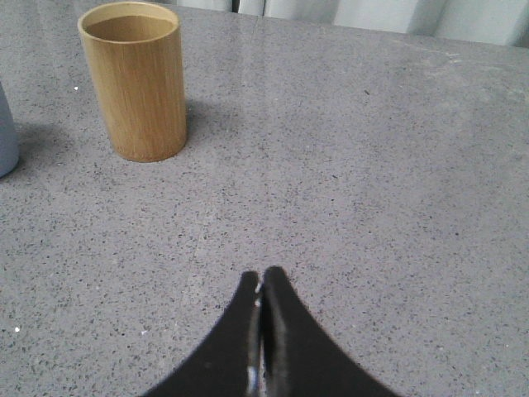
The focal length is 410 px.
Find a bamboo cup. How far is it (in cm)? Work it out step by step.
Location: (112, 33)
Endpoints: (94, 85), (183, 78)
Apparent size = √((183 − 94)² + (85 − 78)²) = 89 px
Physical size ≈ 7.7 cm
Distance from the camera = focal length × physical size ÷ apparent size = 410 × 7.7 ÷ 89 = 35.5 cm
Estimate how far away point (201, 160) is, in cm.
42.0
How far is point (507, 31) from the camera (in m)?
0.656
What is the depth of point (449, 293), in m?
0.334
